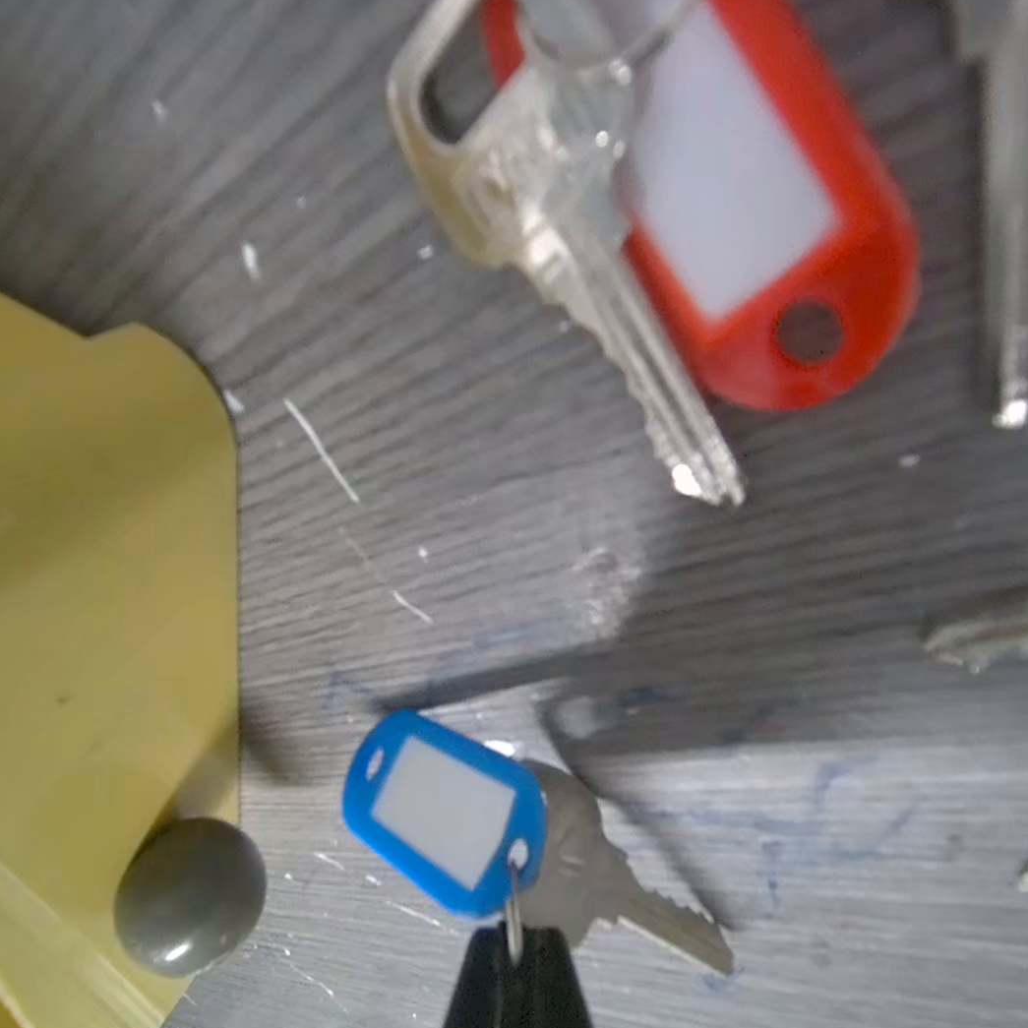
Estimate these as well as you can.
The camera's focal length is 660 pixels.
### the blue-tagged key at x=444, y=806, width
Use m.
0.023 m

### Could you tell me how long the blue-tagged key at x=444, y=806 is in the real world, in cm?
3.6 cm

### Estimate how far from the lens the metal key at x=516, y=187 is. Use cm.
6.6 cm

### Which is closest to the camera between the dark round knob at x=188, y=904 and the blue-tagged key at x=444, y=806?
the blue-tagged key

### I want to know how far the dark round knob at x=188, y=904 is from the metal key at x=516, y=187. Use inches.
5.3 in

